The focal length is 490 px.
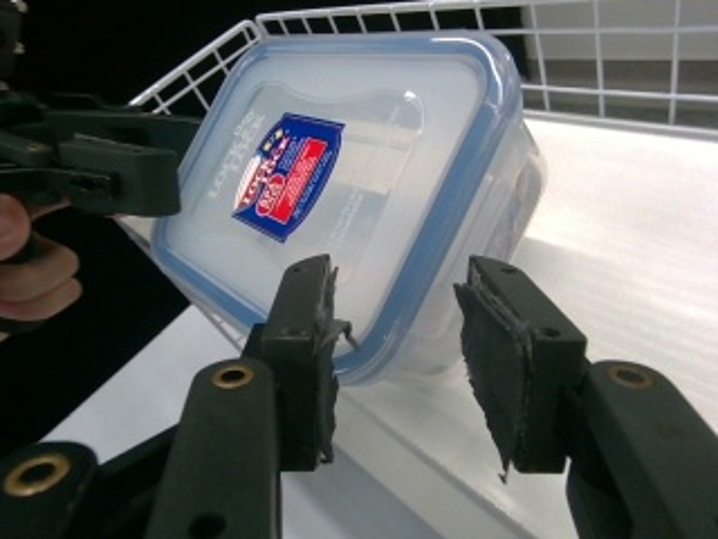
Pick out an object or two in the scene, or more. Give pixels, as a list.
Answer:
- container (378, 169)

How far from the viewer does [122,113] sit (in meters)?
0.226

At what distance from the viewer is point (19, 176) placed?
6.66 inches

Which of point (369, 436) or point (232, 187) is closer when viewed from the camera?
point (232, 187)

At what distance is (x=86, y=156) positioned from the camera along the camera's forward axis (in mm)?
168

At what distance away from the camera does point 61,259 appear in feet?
0.803

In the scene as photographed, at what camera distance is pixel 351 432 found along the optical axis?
0.359 metres

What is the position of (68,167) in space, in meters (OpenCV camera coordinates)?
(-0.103, -0.036, 0.173)

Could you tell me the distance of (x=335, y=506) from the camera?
0.342m

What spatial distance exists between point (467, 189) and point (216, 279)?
100 millimetres

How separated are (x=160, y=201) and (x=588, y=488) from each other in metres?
0.157

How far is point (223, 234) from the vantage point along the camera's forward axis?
18.7cm

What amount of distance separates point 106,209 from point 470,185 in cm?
13.0

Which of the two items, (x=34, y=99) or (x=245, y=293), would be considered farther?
(x=34, y=99)

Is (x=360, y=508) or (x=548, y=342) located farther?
(x=360, y=508)

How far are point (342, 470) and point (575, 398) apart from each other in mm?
319

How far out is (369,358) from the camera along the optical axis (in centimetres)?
14.7

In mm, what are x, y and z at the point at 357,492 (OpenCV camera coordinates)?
(-1, 157, 342)
